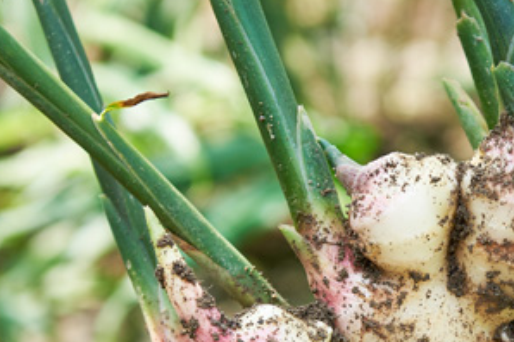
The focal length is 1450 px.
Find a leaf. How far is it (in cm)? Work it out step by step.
Location: (133, 101)
Endpoints: (100, 111), (169, 92)
Apparent span = sqrt((169 - 100)^2 + (111 - 92)^2) = 72 px
Actual span: about 1.6 cm
Depth = focal length * actual span / apparent span = 1450 * 1.6 / 72 = 32.2 cm
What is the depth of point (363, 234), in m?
0.349
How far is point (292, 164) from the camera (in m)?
0.352
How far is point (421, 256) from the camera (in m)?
0.351
